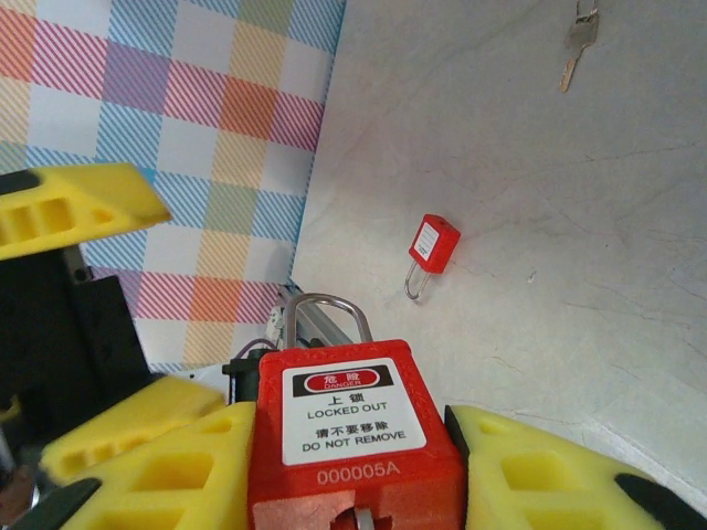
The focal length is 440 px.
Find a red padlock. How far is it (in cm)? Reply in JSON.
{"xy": [435, 240], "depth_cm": 40.3}
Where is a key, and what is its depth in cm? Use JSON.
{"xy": [582, 32], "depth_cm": 30.8}
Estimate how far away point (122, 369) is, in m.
0.200
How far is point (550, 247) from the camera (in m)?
0.315
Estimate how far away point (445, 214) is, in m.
0.426
